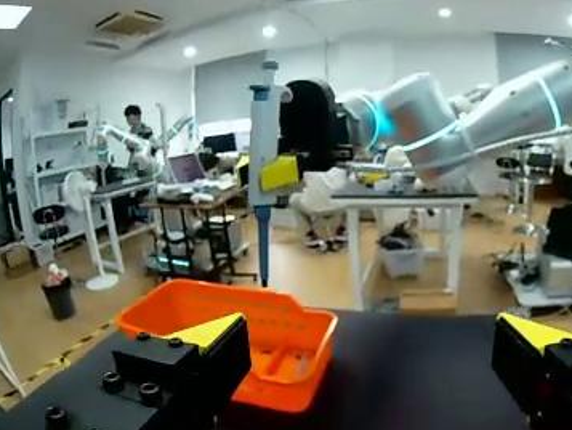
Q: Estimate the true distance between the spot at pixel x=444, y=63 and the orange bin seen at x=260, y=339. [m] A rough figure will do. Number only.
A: 5.01
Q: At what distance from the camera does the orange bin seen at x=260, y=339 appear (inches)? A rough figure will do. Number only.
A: 20
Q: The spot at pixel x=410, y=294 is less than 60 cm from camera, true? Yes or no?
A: no
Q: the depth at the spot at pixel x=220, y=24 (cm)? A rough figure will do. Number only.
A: 372
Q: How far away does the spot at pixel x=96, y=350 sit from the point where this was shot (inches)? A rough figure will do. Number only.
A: 19
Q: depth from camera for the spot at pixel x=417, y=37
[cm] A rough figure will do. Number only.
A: 428
